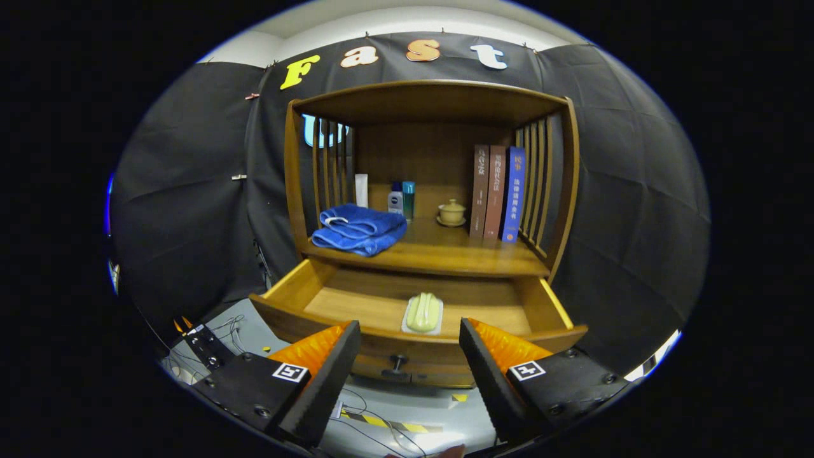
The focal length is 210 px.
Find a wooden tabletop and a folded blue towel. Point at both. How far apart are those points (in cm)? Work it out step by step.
Wooden tabletop: pixel (444, 254), depth ≈ 43.2 cm
Folded blue towel: pixel (359, 229), depth ≈ 44.5 cm
Difference in the image plane ≈ 19.3 cm
Depth difference = 44.5 - 43.2 = 1.3 cm
Total distance = √(difference in the image plane² + depth difference²) = √(19.3² + 1.3²) = 19.3 cm
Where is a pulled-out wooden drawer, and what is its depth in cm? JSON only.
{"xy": [381, 305], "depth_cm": 42.9}
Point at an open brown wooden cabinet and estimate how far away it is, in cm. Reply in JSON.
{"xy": [432, 102], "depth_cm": 36.7}
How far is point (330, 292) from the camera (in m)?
0.462
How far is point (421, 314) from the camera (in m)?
0.359
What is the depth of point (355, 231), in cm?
44.6
